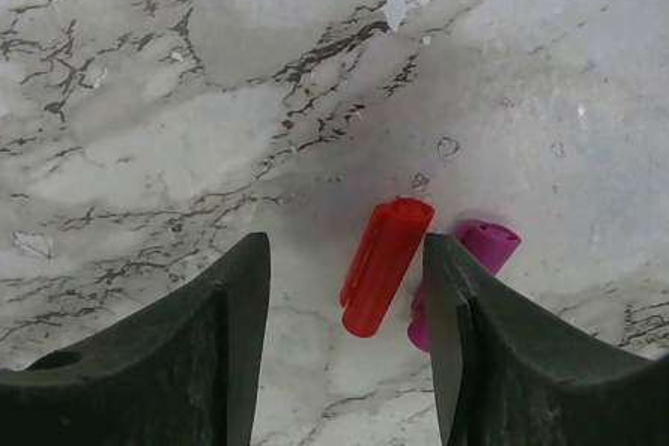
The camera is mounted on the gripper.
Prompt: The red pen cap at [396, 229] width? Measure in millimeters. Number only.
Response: 14

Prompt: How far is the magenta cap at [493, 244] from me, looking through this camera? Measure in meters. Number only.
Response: 0.156

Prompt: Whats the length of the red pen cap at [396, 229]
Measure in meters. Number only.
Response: 0.041

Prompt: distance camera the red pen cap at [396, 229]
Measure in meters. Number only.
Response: 0.154

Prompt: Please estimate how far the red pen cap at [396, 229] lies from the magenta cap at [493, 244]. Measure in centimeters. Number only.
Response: 2.6

